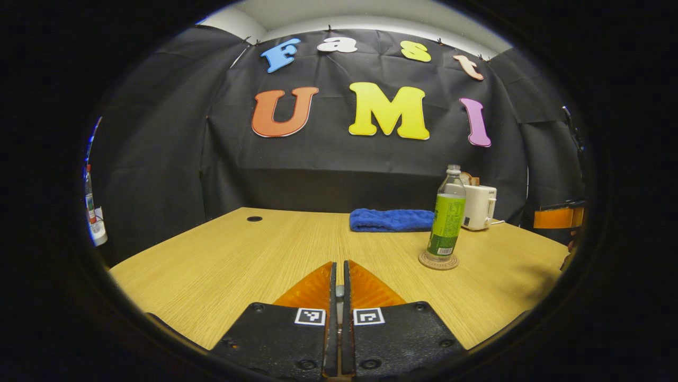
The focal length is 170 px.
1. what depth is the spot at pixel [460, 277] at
19.6cm
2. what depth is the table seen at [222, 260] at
23.6cm
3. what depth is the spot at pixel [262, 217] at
53.6cm
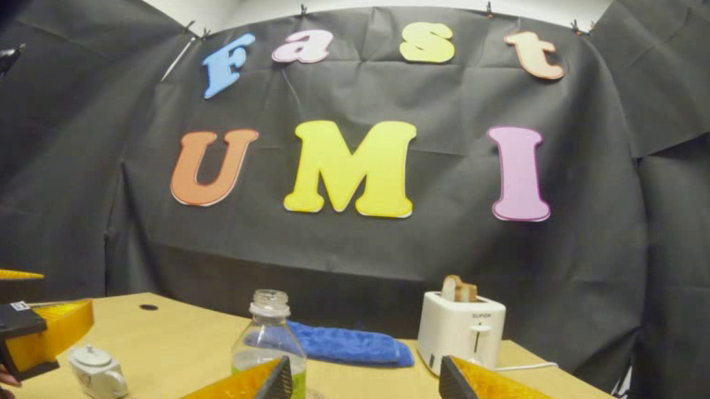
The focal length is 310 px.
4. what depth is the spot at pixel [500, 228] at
70.1cm
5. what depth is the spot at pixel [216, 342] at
53.3cm
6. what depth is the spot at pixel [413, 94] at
92.0cm
